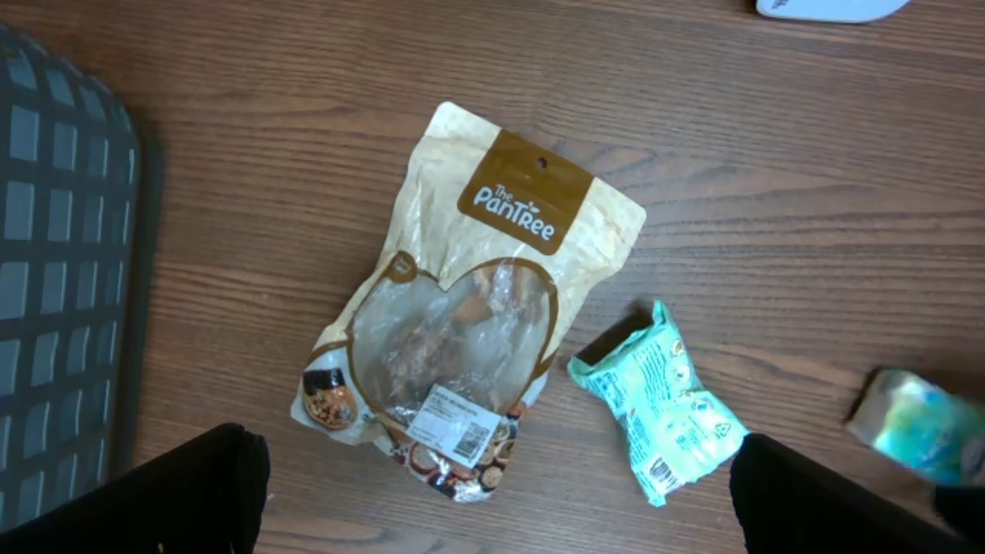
> real length of the tan Pantree snack bag near x=514, y=230?
[a] 0.217 m
[b] 0.107 m
[c] 0.308 m
[d] 0.152 m
[a] 0.217 m
> Width of the tan Pantree snack bag near x=514, y=230 greater than 0.2 m?
[a] No
[b] Yes
[a] No
> What's the camera depth reading for the teal packet near x=685, y=431?
[a] 0.105 m
[b] 0.311 m
[c] 0.180 m
[b] 0.311 m
> how far between the grey basket near x=70, y=148 and the teal packet near x=685, y=431
[a] 0.646 m
[b] 0.375 m
[b] 0.375 m
